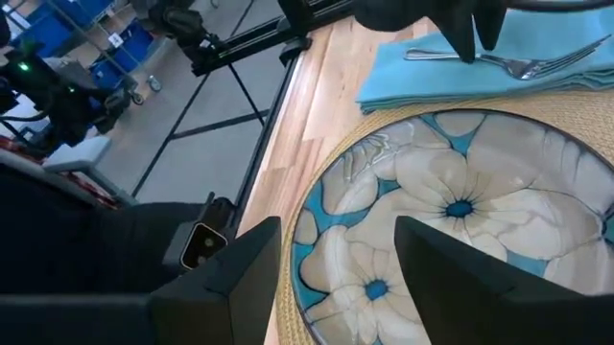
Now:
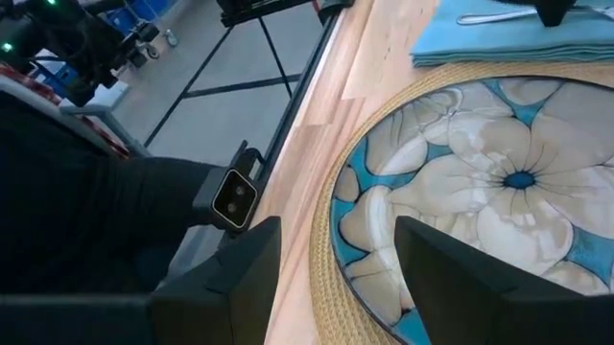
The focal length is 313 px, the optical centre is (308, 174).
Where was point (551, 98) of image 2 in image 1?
[479, 128]
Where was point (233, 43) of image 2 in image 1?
[212, 84]
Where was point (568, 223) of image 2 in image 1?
[502, 248]
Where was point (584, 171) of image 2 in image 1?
[513, 195]
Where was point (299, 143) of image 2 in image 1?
[266, 186]
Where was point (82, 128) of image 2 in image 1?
[68, 185]
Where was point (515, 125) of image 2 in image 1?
[452, 155]
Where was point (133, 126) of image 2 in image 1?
[120, 174]
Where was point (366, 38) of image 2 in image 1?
[322, 79]
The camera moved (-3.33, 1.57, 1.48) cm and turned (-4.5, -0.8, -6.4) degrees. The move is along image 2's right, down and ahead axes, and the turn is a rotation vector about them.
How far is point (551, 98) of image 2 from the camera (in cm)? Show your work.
In image 1: (479, 128)
Lens distortion: small
Without the rotation = (479, 128) rotated by (4.5, 0.8, 6.4) degrees = (492, 122)
Shift in x = 492 - 551 = -59 px
Pixels from centre = 492 - 308 = 184 px
Depth = (focal length * move right - pixels from centre * move ahead) / shift = (313 * (-3.33) - 184 * 1.48) / (-59) = (-1042.29 - 272.32) / (-59) = -1314.61 / (-59) = 22.3 cm
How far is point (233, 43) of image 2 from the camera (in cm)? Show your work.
In image 1: (212, 84)
Lens distortion: small
Without the rotation = (212, 84) rotated by (4.5, 0.8, 6.4) degrees = (226, 47)
Shift in x = 226 - 233 = -7 px, too small to triangulate
Depth: about 260.0 cm
